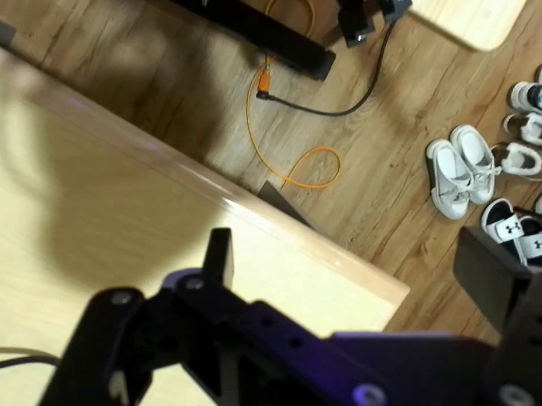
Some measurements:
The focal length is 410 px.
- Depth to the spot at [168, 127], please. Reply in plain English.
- From the viewpoint of this photo, the spot at [168, 127] is 119.7 centimetres away.
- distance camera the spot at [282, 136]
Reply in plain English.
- The depth of the spot at [282, 136] is 129.0 centimetres.
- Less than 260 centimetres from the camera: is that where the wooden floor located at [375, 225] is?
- Yes
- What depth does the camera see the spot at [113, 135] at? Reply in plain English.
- Measured from the camera, the spot at [113, 135] is 41.8 centimetres away.
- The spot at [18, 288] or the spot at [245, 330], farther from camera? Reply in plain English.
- Comparing the spot at [18, 288] with the spot at [245, 330], the object at greater depth is the spot at [18, 288].
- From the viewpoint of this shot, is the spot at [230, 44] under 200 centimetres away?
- Yes
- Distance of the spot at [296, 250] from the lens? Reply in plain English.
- The camera sees the spot at [296, 250] at a depth of 47.4 centimetres.
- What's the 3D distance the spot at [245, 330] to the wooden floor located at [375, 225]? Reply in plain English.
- The segment joining the spot at [245, 330] and the wooden floor located at [375, 225] has a length of 137.2 centimetres.
